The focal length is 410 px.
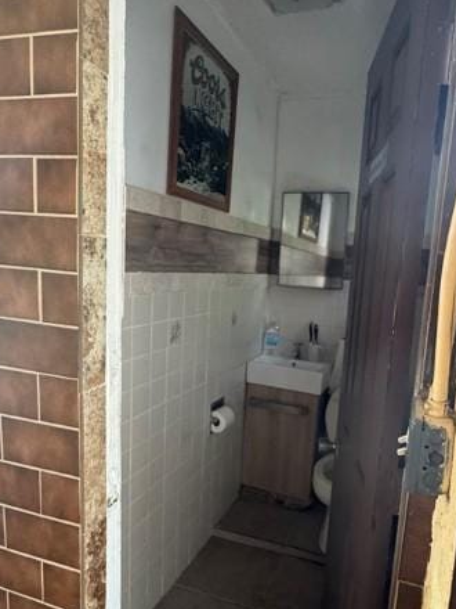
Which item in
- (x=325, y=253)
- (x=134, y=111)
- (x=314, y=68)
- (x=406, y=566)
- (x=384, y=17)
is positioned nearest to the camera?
(x=406, y=566)

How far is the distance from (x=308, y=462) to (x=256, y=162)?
67.0 inches

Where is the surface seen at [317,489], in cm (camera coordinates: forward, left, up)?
(207, -48, -98)

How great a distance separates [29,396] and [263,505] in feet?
6.17

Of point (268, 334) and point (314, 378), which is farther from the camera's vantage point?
point (268, 334)

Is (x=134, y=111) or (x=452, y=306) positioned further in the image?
(x=134, y=111)

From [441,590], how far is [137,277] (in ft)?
3.90

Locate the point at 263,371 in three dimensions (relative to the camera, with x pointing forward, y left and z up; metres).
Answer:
(2.35, -0.22, -0.40)

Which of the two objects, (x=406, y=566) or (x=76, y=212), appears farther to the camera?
(x=76, y=212)

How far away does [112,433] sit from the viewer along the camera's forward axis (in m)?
0.92

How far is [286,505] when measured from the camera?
232 centimetres

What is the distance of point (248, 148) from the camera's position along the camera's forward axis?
7.15ft

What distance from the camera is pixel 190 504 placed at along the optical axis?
6.14ft

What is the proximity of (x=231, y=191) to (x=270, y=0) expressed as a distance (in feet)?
2.43

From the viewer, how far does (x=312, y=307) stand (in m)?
2.58

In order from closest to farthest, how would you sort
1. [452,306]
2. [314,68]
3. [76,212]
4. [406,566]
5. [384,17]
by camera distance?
1. [452,306]
2. [406,566]
3. [76,212]
4. [384,17]
5. [314,68]

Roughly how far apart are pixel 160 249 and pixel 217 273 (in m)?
0.48

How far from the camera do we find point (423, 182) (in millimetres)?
624

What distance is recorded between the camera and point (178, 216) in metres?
1.59

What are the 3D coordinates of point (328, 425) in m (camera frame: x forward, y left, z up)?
(2.23, -0.58, -0.69)

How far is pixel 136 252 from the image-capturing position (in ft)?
4.49

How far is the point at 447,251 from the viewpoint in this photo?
45cm

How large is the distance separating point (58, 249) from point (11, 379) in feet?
0.94
